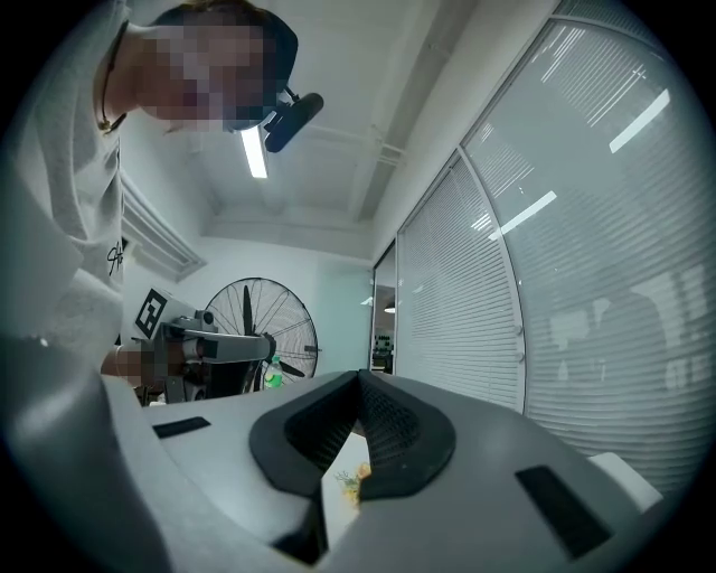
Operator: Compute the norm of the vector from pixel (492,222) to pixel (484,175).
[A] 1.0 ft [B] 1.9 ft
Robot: A
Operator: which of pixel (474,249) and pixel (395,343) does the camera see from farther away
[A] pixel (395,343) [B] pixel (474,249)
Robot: A
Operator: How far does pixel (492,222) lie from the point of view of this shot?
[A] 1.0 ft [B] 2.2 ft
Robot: B
